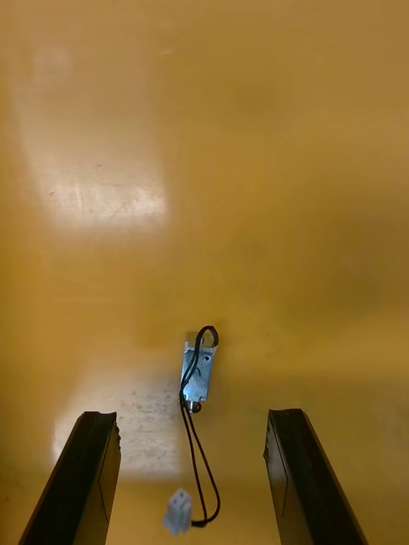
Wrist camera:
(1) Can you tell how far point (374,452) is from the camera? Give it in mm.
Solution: roughly 127 mm
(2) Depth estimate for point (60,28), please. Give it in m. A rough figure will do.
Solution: roughly 0.11 m
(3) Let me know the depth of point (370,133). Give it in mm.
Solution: roughly 105 mm
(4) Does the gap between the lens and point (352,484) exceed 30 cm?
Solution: no
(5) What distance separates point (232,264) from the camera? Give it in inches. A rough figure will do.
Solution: roughly 5 in
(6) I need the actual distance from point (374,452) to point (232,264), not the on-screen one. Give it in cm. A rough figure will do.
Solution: roughly 9 cm
